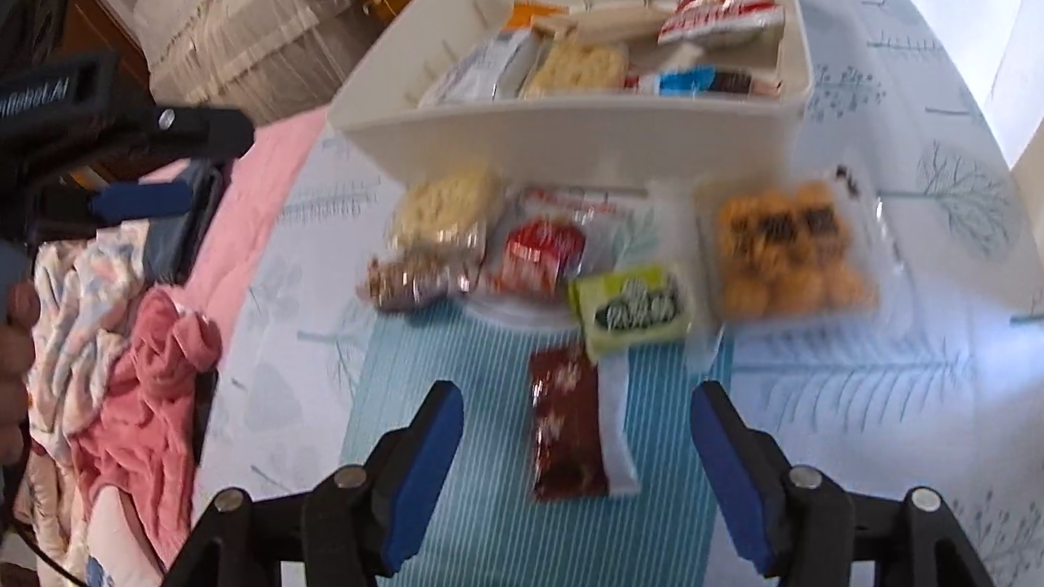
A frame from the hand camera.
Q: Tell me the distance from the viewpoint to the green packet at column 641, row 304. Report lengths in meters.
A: roughly 0.224 m
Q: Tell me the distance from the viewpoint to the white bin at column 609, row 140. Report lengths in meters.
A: roughly 0.230 m
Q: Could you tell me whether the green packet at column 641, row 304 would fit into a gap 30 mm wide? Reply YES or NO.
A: NO
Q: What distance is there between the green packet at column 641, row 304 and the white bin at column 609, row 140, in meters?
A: roughly 0.088 m
